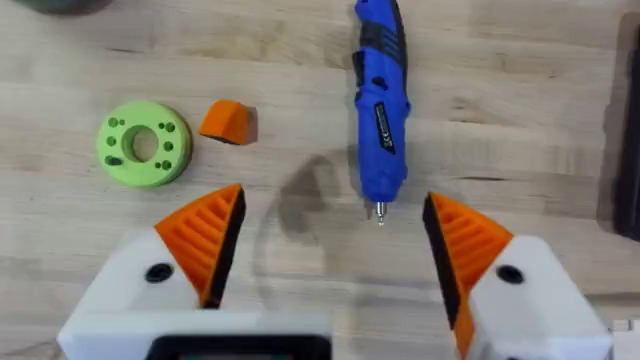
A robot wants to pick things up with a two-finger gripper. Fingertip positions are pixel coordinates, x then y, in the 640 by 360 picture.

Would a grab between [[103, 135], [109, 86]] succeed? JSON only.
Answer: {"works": false, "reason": "finger_hits_object"}

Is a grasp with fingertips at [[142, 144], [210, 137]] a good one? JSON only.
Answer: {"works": false, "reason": "blocked"}

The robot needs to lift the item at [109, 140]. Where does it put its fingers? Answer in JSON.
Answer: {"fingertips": [[148, 143], [157, 94]]}

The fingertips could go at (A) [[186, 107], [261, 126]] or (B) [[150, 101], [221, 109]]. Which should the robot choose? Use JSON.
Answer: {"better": "A", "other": "finger_hits_object"}

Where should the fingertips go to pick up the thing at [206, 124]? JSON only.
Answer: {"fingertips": [[199, 117], [248, 121]]}

